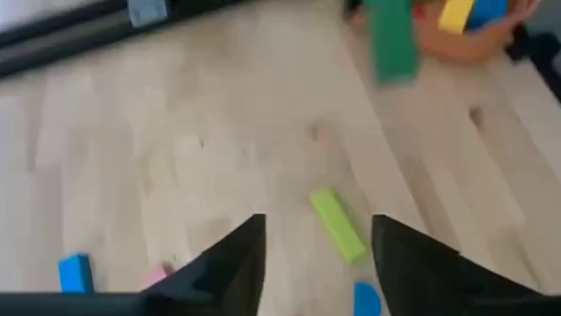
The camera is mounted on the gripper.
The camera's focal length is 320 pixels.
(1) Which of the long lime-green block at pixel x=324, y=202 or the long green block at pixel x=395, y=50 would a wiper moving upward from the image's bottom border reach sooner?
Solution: The long lime-green block.
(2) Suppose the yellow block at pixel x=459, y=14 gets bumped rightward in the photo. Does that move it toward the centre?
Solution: No.
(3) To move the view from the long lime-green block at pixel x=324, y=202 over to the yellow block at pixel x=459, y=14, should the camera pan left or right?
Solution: Right.
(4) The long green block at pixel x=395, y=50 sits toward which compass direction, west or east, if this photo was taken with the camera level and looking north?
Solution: East.
